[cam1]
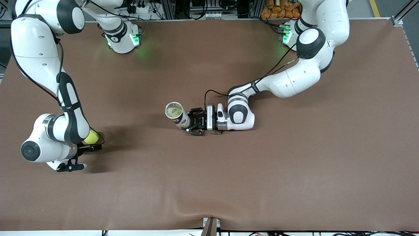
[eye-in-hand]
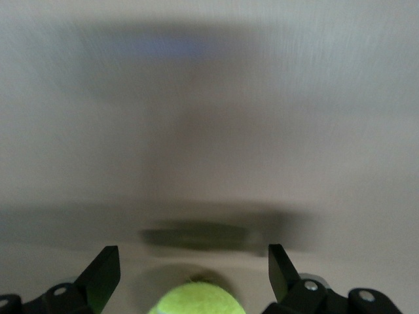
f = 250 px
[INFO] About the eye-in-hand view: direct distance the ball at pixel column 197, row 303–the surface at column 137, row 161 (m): 0.091
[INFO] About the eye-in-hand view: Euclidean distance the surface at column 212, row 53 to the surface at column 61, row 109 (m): 0.079
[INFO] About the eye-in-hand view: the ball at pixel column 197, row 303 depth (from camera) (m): 0.149
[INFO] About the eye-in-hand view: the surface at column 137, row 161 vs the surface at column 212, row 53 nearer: surface at column 212, row 53
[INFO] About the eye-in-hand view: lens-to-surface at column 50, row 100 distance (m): 0.123
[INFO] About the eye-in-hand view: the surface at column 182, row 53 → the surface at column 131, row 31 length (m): 0.024
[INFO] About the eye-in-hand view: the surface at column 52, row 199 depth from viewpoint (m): 0.145
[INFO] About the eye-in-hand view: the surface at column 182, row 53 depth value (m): 0.113
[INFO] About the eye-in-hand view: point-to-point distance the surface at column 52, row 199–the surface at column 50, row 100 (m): 0.058
